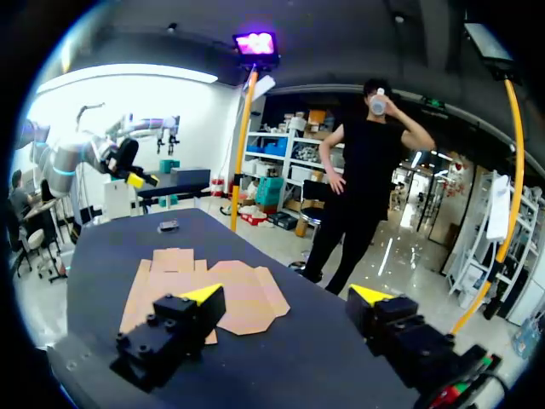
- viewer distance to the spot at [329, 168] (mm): 1148
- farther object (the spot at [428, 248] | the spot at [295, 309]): spot at [428, 248]
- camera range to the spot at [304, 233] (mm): 2537
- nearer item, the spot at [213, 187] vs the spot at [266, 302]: spot at [266, 302]
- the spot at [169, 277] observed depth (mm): 390
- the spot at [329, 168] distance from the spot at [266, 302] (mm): 991
